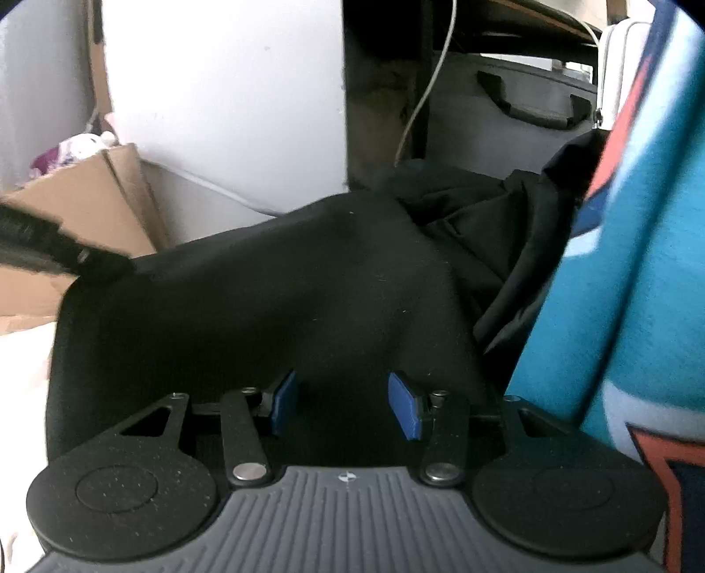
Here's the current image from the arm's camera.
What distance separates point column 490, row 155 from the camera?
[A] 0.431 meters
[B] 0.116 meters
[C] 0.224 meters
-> A
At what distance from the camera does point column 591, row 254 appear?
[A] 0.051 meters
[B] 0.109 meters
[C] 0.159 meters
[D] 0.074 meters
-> D
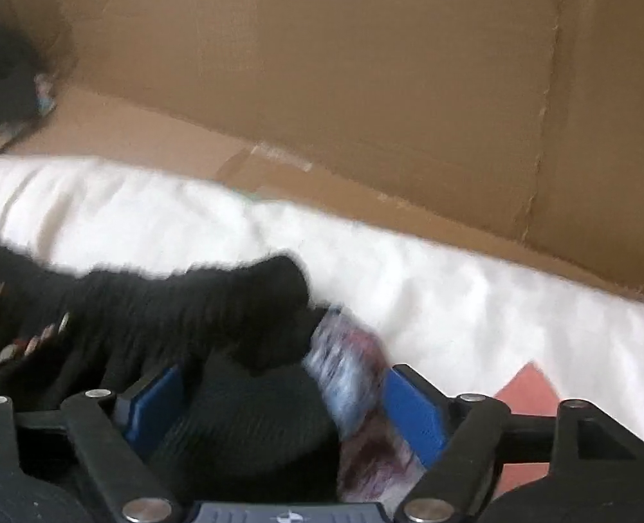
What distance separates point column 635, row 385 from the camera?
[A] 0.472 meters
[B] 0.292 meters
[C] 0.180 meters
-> C
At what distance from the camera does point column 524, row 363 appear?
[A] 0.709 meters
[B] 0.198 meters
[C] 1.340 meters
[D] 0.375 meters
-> B
